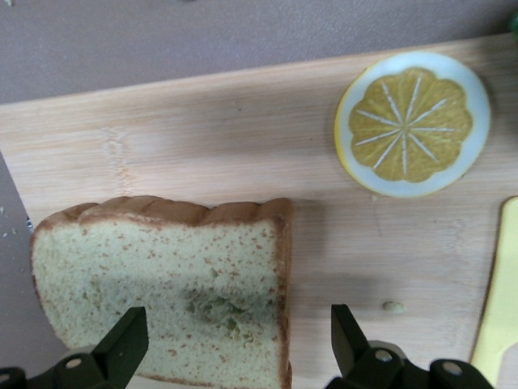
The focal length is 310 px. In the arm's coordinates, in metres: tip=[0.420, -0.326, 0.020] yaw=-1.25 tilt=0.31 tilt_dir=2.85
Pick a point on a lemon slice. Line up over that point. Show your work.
Lemon slice: at (414, 115)
Spot straight below the gripper: (240, 309)
Error right in the image ≈ 0.072 m
Error up in the image ≈ 0.099 m
Image right, in the arm's axes = (cos(yaw), sin(yaw)) = (cos(-1.25), sin(-1.25)) = (0.315, -0.949)
Image up, in the arm's axes = (-sin(yaw), cos(yaw)) = (0.949, 0.315)
Move = error right · image right + error up · image up = 0.072 · (0.315, -0.949) + 0.099 · (0.949, 0.315) = (0.117, -0.037) m
Target = tip + move = (0.420, -0.326) + (0.117, -0.037) = (0.537, -0.363) m
Distance to move = √(0.117² + (-0.037)²) = 0.123 m
Lined up already (within 0.02 m)? 0.123 ≥ 0.02, so no
